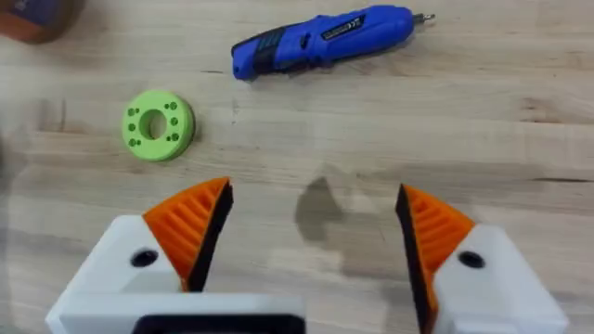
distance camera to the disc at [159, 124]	43.2cm
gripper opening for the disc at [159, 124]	9.1cm
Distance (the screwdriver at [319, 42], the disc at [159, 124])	22.7cm
